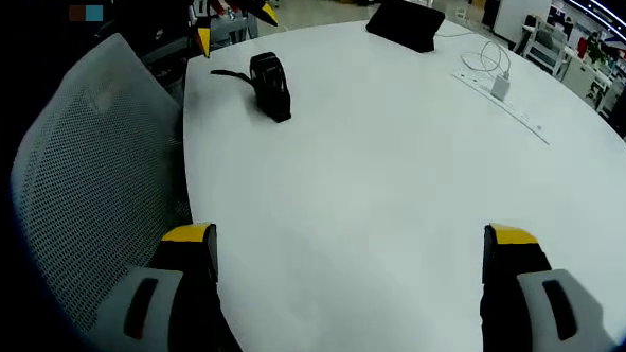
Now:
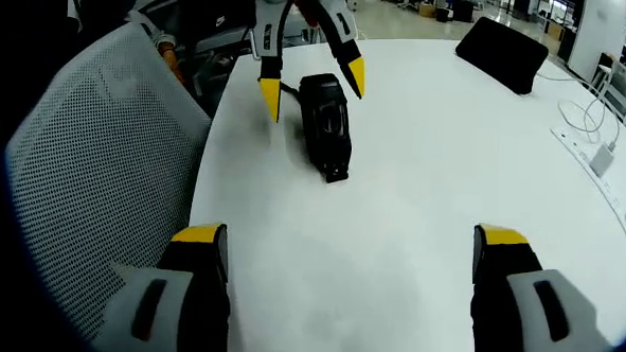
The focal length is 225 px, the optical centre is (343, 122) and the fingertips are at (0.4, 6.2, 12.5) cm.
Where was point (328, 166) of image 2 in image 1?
[276, 111]
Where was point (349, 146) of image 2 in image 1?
[288, 97]
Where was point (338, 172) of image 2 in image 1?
[283, 114]
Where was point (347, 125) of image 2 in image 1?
[285, 83]
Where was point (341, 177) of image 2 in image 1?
[286, 117]
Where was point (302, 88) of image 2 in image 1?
[251, 64]
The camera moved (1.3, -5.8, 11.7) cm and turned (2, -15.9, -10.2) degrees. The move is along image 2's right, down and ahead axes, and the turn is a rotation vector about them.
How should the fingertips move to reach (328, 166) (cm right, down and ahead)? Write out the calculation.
Same point in image 1: (276, 111)
Lens distortion: small
Without the rotation = (276, 111) rotated by (-2, 15.9, 10.2) degrees = (342, 113)
Parallax in y = 113 − 166 = -53 px
Pixels from centre = 113 − 122 = -9 px
Depth = (focal length × move down − pixels from centre × move ahead) / parallax = (225 × (-5.8) − (-9) × 11.7) / (-53) = (-1305 − (-105.3)) / (-53) = -1199.7 / (-53) = 22.6 cm
Right of the camera = (x − centre x) × depth / focal length = (328 − 343) × 22.6 / 225 = -1.5 cm
Down from the camera = (y − centre y) × depth / focal length = (166 − 122) × 22.6 / 225 = 4.4 cm
From the fingertips = (right, down, depth) − fingertips = (-1.5, 4.4, 22.6) − (0.4, 6.2, 12.5) = (-1.9, -1.8, 10.1) cm
Would the fingertips close on that exact spot? no
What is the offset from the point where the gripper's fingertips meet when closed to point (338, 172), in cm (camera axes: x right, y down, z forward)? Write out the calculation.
Same point in image 1: (283, 114)
Lens distortion: small
Without the rotation = (283, 114) rotated by (-2, 15.9, 10.2) degrees = (348, 117)
Parallax in y = 117 − 172 = -55 px
Pixels from centre = 117 − 122 = -5 px
Depth = (focal length × move down − pixels from centre × move ahead) / parallax = (225 × (-5.8) − (-5) × 11.7) / (-55) = (-1305 − (-58.5)) / (-55) = -1246.5 / (-55) = 22.7 cm
Right of the camera = (x − centre x) × depth / focal length = (338 − 343) × 22.7 / 225 = -0.5 cm
Down from the camera = (y − centre y) × depth / focal length = (172 − 122) × 22.7 / 225 = 5.0 cm
From the fingertips = (right, down, depth) − fingertips = (-0.5, 5.0, 22.7) − (0.4, 6.2, 12.5) = (-0.9, -1.2, 10.2) cm
Would the fingertips close on that exact spot? no
